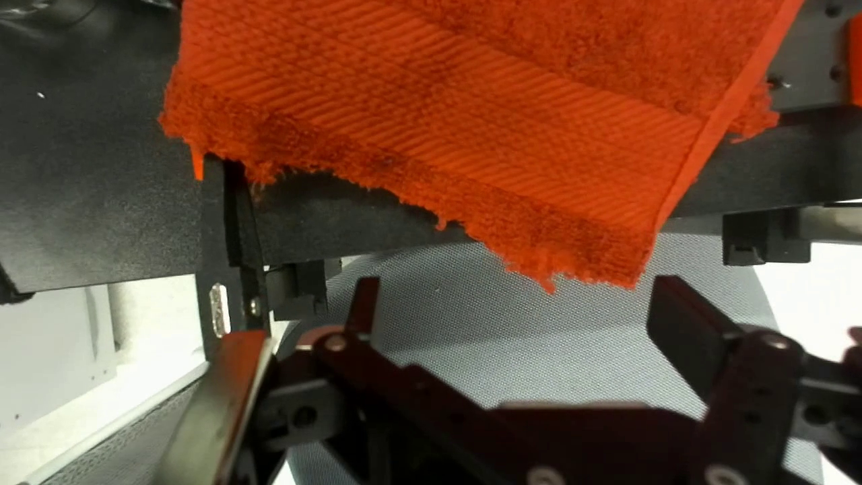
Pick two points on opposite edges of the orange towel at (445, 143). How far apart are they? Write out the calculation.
True size ≈ 20.4 cm
Endpoints: (188, 143), (717, 143)
Size in the image = 717 - 188 = 529 px
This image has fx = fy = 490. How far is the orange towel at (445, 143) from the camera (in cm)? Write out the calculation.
Depth = focal length · true size / size in the image = 490 · 20.4 / 529 = 18.9 cm
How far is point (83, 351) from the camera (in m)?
0.86
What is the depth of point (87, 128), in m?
0.23
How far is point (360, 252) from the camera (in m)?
0.23
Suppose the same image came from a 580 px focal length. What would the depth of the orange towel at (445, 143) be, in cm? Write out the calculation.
Depth = focal length · true size / size in the image = 580 · 20.4 / 529 = 22.4 cm
